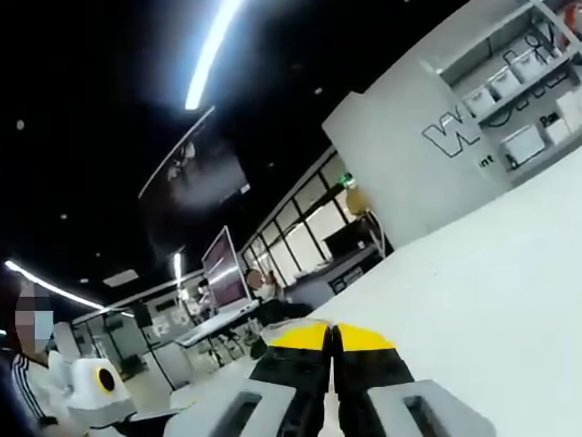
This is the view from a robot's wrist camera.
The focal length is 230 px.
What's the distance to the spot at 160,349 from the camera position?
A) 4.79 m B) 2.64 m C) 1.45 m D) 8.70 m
B
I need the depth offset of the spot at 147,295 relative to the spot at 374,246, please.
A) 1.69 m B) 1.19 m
A
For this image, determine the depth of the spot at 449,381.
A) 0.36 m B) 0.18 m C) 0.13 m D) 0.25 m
C
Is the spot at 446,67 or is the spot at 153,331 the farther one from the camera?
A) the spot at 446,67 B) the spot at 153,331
B
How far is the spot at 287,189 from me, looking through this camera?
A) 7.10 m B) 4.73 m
B
